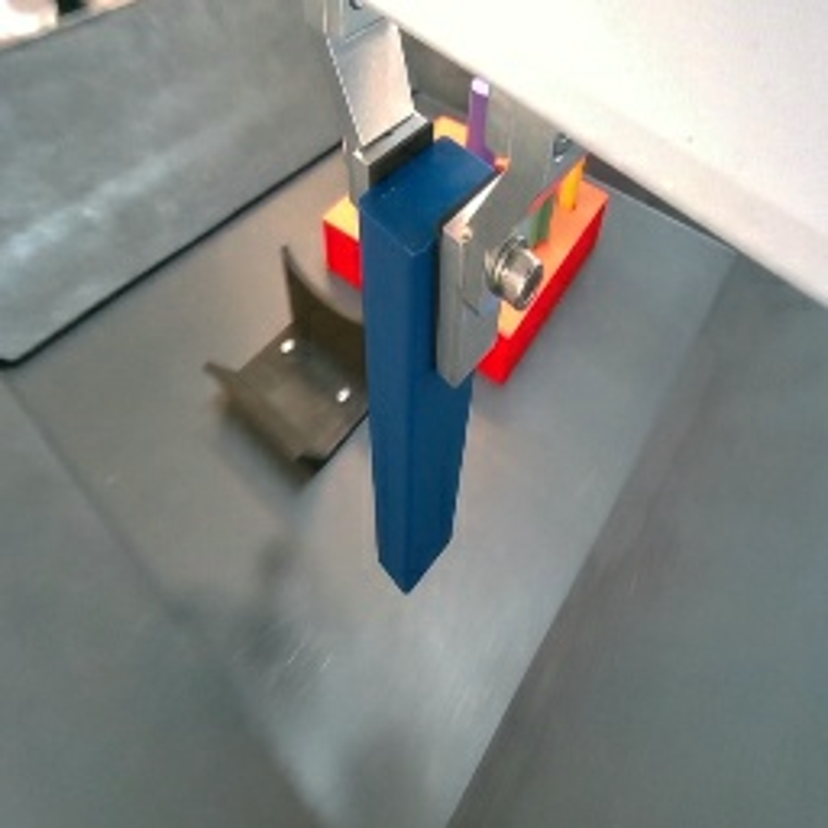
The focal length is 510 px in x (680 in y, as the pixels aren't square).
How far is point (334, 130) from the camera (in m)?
0.701
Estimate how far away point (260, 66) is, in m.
0.651
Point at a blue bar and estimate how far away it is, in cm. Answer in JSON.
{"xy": [418, 422], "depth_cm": 16.4}
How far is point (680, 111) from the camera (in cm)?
6.6
